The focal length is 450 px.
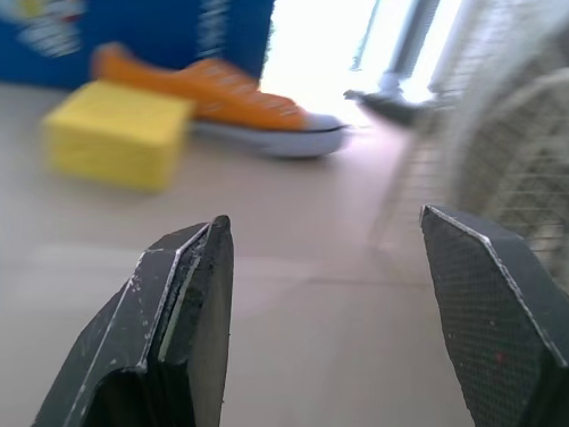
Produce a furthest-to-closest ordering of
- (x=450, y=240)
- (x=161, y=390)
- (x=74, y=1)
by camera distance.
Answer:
(x=74, y=1) > (x=450, y=240) > (x=161, y=390)

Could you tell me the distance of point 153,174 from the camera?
358 mm

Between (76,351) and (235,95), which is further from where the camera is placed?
(235,95)

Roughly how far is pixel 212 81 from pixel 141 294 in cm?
39.5

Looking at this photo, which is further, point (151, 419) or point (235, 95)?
point (235, 95)

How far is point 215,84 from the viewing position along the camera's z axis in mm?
433

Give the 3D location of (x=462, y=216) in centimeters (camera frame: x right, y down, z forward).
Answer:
(3.4, 0.0, 8.6)

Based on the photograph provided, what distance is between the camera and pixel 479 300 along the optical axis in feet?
0.241

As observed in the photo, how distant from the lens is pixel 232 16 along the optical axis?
441 mm

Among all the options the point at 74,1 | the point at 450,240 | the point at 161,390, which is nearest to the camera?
the point at 161,390

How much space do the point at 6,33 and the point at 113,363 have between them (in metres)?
0.468

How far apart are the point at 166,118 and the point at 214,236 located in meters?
0.324

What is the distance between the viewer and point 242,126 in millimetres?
457

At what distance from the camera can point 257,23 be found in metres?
0.450

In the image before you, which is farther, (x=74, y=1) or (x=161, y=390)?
(x=74, y=1)

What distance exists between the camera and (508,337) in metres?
0.065

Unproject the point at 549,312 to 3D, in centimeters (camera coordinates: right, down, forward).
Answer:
(3.6, 1.3, 6.1)

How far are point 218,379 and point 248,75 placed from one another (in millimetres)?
437

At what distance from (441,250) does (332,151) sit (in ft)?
1.252

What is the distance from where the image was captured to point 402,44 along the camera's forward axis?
753 millimetres

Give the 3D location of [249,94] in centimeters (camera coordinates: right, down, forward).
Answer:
(-3.5, -11.9, 44.5)

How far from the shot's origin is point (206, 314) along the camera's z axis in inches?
2.67
